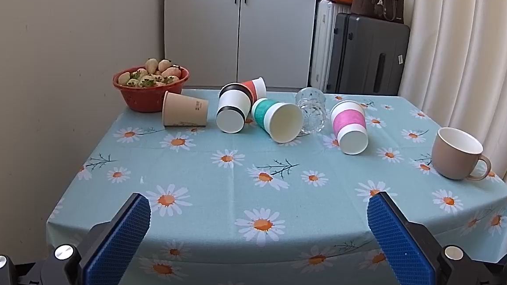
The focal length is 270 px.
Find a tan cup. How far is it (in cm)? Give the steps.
Position in the image: (184, 109)
Opposite edges: (162, 109), (207, 112)
Apparent span = √((207 - 162)² + (112 - 109)²) = 45 px
Real span ≈ 8.8 cm
Depth = focal length · real span / apparent span = 270 · 8.8 / 45 = 52.8 cm
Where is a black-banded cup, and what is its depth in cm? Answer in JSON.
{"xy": [231, 107], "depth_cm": 50.3}
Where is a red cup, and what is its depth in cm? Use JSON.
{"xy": [254, 87], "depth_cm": 59.6}
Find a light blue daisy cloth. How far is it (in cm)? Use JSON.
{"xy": [259, 178], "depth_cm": 40.4}
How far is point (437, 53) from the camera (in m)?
1.111
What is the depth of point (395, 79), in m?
1.407
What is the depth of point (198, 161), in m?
0.431
